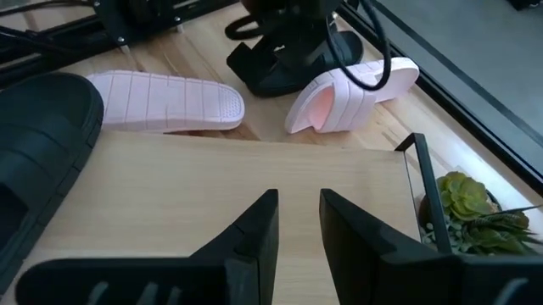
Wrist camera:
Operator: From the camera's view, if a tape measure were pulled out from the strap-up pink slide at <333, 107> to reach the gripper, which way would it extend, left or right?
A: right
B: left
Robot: B
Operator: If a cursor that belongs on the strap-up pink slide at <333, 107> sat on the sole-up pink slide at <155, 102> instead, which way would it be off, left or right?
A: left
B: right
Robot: A
